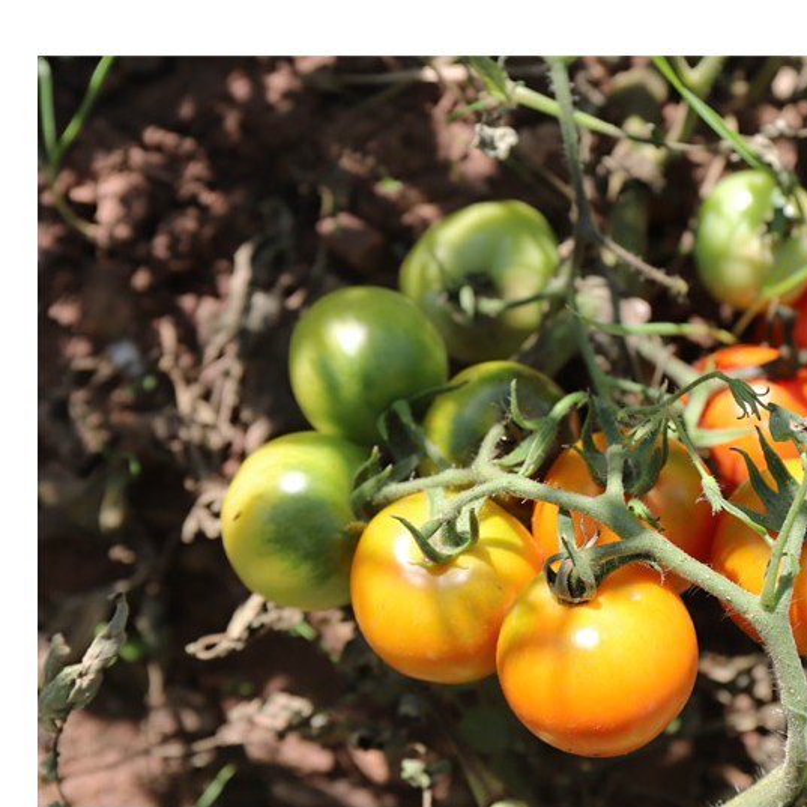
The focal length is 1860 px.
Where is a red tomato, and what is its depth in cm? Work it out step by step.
Position in the image: (598, 664)
Edge pixels: (499, 681), (696, 646)
Apparent span = √((696 - 499)² + (681 - 646)²) = 200 px
Real span ≈ 5.5 cm
Depth = focal length × real span / apparent span = 1860 × 5.5 / 200 = 51.1 cm
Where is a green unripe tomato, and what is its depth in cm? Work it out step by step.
Position in the image: (295, 520)
Edge pixels: (287, 604), (302, 433)
Apparent span = √((302 - 287)² + (604 - 433)²) = 172 px
Real span ≈ 5.2 cm
Depth = focal length × real span / apparent span = 1860 × 5.2 / 172 = 56.2 cm
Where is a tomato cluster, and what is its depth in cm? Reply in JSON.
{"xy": [522, 544], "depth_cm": 53.4}
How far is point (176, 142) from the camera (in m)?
0.684
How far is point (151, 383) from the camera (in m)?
0.677
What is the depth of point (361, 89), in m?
0.695
